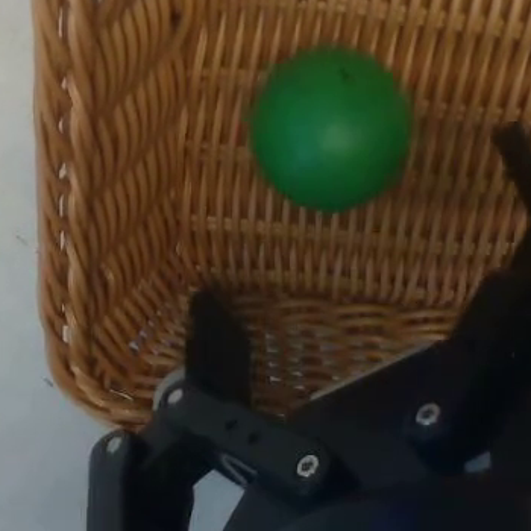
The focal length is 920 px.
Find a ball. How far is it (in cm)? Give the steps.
Position in the image: (333, 129)
Edges: (259, 166), (403, 90)
Apparent size = √((403 - 259)² + (166 - 90)²) = 163 px
True size ≈ 4.6 cm
Distance from the camera = focal length × true size / apparent size = 920 × 4.6 / 163 = 26.0 cm
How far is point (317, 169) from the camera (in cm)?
25.6
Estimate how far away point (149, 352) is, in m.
0.308
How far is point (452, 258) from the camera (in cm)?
31.1
